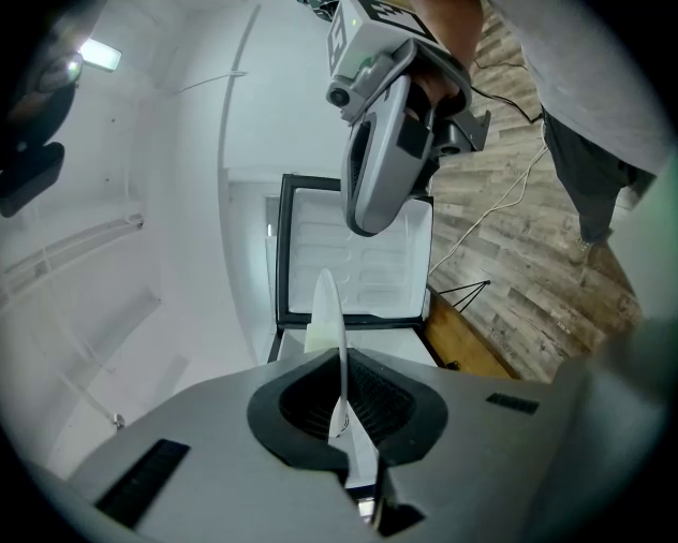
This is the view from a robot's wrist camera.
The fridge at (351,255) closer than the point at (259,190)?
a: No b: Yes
b: Yes
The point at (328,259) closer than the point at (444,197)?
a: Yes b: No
a: Yes
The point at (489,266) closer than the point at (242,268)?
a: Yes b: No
a: Yes
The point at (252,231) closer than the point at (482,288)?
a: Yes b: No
b: No
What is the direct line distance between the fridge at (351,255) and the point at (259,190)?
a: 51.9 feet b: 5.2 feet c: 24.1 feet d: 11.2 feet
d: 11.2 feet
